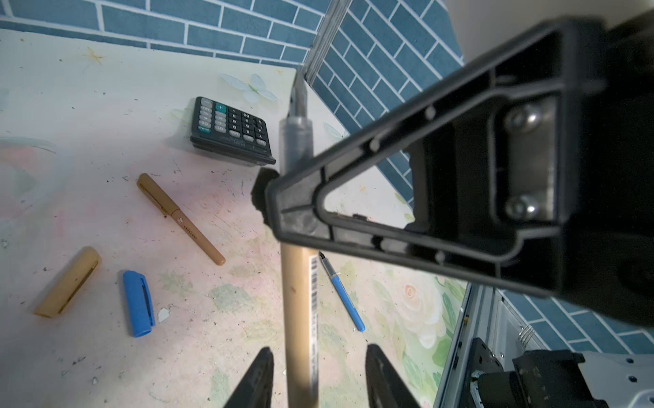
A puck slides from the black calculator horizontally toward the left border of the image. Will it go over the image's central vertical line?

no

In a left-right flipped copy of this image, is the gripper to the left or right of the black calculator?

left

